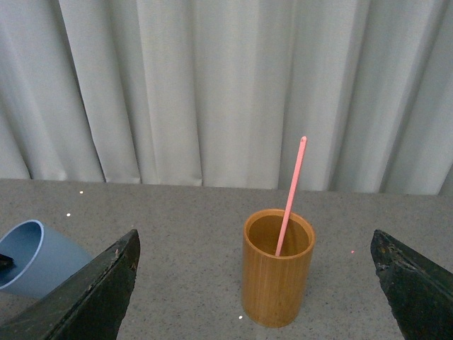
- After mirroring the image left-to-right, on which side of the gripper, right or left, would the cup sit?
- Left.
- In the camera's view, shifting the gripper which way, right or left, would widen the sideways gap to the cup?
- Left.
